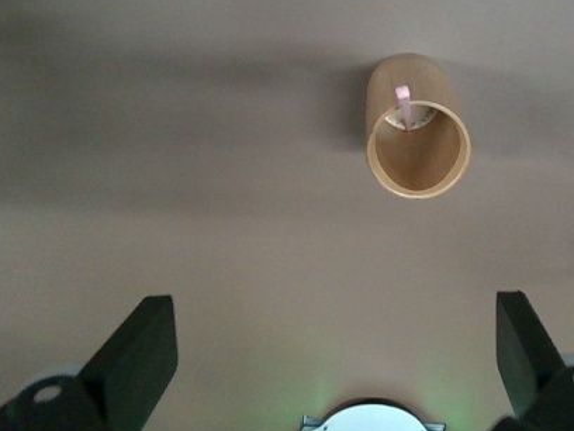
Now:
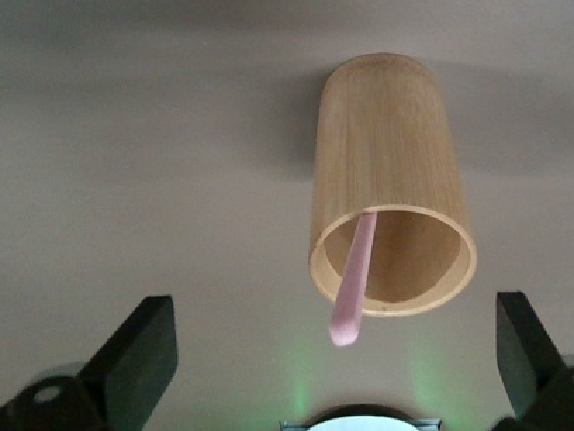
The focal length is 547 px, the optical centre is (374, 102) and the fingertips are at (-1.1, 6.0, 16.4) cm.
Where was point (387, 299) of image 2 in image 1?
[413, 188]
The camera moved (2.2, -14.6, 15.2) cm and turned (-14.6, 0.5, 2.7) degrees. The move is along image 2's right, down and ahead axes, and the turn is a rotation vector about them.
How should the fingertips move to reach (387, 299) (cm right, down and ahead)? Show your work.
Match in image 1: (413, 188)
Lens distortion: small
Corrected for the turn = (413, 188) rotated by (14.6, -0.5, -2.7) degrees = (409, 46)
Disparity in y = 46 - 299 = -253 px
Pixels from centre = 46 - 102 = -56 px
Depth = (focal length · move down - pixels from centre · move ahead) / disparity = (547 · (-14.6) - (-56) · 15.2) / (-253) = (-7986.2 - (-851.2)) / (-253) = -7135 / (-253) = 28.2 cm
Right of the camera = (x - centre x) · depth / focal length = (387 - 374) · 28.2 / 547 = 0.7 cm
Down from the camera = (y - centre y) · depth / focal length = (299 - 102) · 28.2 / 547 = 10.2 cm
Offset = (right, down, depth) - fingertips = (0.7, 10.2, 28.2) - (-1.1, 6.0, 16.4) = (1.8, 4.2, 11.8) cm
Is that point where the fingertips would close? no
